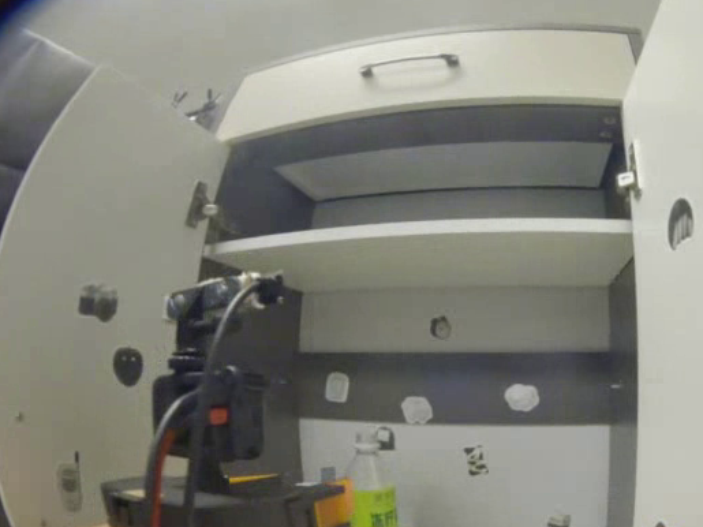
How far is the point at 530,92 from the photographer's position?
1.348 feet

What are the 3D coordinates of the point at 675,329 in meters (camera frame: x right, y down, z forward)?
(0.192, 0.039, 0.207)

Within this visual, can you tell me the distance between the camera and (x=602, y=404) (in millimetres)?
493

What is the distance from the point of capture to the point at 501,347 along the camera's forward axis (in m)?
0.575

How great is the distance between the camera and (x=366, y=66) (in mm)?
494

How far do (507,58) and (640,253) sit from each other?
1.019ft

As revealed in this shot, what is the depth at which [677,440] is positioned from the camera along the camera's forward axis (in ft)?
0.584

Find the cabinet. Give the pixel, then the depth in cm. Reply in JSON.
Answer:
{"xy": [437, 255], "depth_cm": 48.1}

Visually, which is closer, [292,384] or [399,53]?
[399,53]

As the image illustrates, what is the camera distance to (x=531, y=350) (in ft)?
1.827

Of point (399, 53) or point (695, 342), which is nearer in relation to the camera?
point (695, 342)

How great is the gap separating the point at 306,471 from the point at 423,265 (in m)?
0.423

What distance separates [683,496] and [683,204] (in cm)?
20.1

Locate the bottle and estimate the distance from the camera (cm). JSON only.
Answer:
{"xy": [370, 501], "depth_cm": 43.1}

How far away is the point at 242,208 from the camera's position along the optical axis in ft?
1.881

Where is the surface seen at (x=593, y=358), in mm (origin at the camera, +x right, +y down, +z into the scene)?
(329, 143, 518)

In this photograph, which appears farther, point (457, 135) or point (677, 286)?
point (457, 135)

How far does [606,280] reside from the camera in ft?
1.661

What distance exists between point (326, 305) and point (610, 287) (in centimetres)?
43.0

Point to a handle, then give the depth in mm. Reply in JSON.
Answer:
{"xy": [411, 64], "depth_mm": 482}
